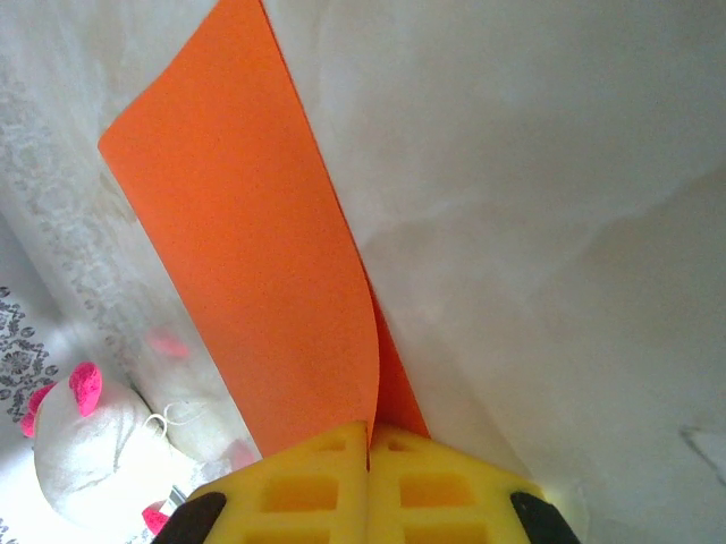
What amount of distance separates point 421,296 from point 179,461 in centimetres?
33.1

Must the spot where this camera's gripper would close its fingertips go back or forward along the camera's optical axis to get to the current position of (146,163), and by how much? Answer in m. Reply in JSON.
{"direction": "forward", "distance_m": 0.023}

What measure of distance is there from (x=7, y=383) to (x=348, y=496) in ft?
2.238

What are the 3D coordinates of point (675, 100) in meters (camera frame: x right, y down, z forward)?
(0.024, -0.013, 0.034)

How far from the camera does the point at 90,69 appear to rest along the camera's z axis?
4.59 inches

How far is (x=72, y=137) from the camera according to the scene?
0.523ft

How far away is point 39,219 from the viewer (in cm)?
32.2

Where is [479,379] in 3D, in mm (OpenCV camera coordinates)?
(17, 15, 64)

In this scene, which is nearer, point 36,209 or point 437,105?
point 437,105

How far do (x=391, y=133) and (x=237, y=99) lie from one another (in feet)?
0.109

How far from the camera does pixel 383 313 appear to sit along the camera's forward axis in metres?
0.073

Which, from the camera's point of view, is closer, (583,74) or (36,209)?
(583,74)

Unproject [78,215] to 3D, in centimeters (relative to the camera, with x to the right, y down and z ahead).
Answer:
(-13.8, -3.0, 21.4)

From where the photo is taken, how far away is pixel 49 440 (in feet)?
0.952

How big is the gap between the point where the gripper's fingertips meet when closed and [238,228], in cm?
5.3

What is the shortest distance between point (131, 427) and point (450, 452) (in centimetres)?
30.0

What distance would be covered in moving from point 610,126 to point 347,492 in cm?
5.6

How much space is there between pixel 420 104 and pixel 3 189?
0.480m

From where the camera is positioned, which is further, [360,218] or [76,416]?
[76,416]

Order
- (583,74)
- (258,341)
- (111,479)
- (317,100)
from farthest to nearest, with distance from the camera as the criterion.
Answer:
(111,479), (258,341), (317,100), (583,74)

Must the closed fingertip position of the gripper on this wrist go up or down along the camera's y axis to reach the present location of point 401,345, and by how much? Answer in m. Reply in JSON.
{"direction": "up", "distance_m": 0.024}

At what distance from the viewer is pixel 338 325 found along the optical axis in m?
0.083

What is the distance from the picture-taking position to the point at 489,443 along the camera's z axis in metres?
0.069

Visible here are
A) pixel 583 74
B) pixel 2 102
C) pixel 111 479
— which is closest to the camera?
pixel 583 74

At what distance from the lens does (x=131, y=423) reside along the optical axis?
0.308m

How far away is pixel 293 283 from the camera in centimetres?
8.8

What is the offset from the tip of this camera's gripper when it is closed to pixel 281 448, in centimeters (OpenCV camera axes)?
(-2.6, 1.9, 4.7)
